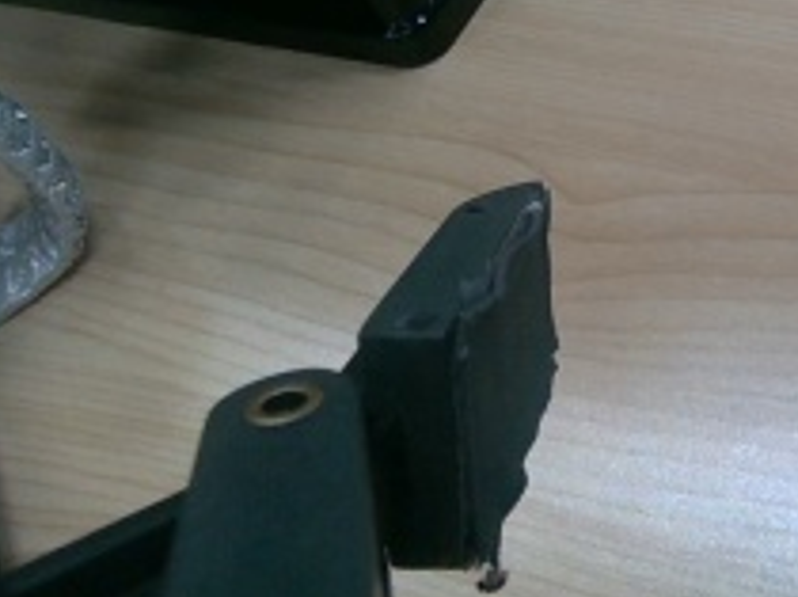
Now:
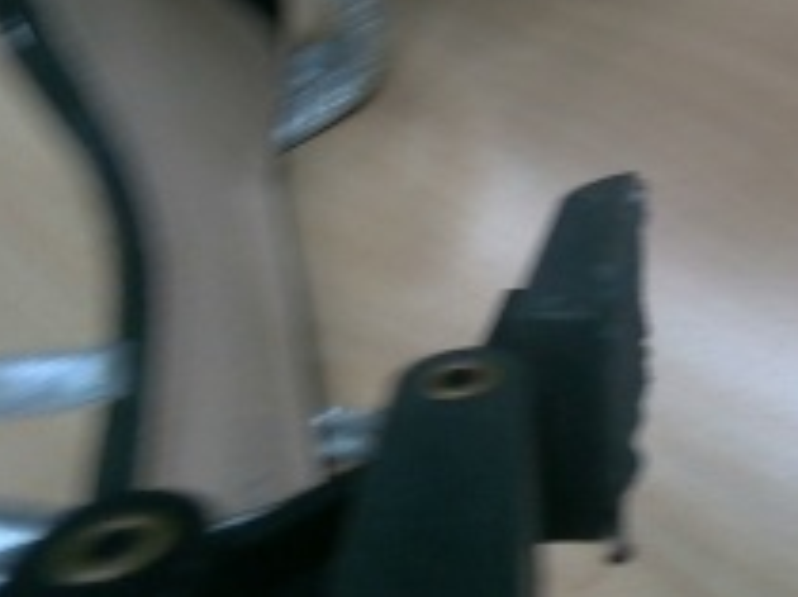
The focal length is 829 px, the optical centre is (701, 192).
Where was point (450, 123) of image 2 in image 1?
[166, 274]
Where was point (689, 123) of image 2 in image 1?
[414, 229]
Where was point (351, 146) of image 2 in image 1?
[56, 318]
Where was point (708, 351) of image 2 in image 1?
hidden
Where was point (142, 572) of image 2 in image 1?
on the gripper
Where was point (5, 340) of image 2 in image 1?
out of view
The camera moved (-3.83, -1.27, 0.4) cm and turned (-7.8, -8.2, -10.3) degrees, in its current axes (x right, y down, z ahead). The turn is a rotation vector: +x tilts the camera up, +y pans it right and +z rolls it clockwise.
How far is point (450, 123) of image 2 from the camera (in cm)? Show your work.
Match in image 1: (166, 274)
Lens distortion: small
With the camera's turn undone = (166, 274) rotated by (7.8, 8.2, 10.3) degrees = (323, 80)
Parallax in x = 323 - 450 = -127 px
Pixels from centre = 323 - 701 = -378 px
Depth = (focal length × move right - pixels from centre × move ahead) / parallax = (829 × (-3.83) - (-378) × 0.4) / (-127) = (-3175.07 - (-151.2)) / (-127) = -3023.87 / (-127) = 23.8 cm
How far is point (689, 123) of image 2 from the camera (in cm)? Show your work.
Match in image 1: (414, 229)
Lens distortion: small
With the camera's turn undone = (414, 229) rotated by (7.8, 8.2, 10.3) degrees = (548, 77)
Parallax in x = 548 - 689 = -141 px
Pixels from centre = 548 - 701 = -153 px
Depth = (focal length × move right - pixels from centre × move ahead) / parallax = (829 × (-3.83) - (-153) × 0.4) / (-141) = (-3175.07 - (-61.2)) / (-141) = -3113.87 / (-141) = 22.1 cm
